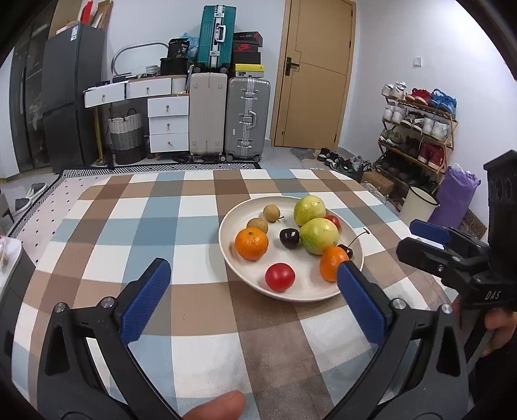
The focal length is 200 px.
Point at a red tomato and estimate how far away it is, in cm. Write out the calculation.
Position in the image: (279, 274)
Opposite edges: (269, 287), (290, 266)
Apparent span = sqrt((290 - 269)**2 + (287 - 266)**2) = 30 px
Real span ~ 3.3 cm
Distance = focal length * real span / apparent span = 200 * 3.3 / 30 = 22.0 cm
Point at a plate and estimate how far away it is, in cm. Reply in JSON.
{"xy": [309, 288], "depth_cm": 23.9}
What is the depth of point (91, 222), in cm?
29.6
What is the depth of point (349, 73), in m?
2.107
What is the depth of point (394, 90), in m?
1.296
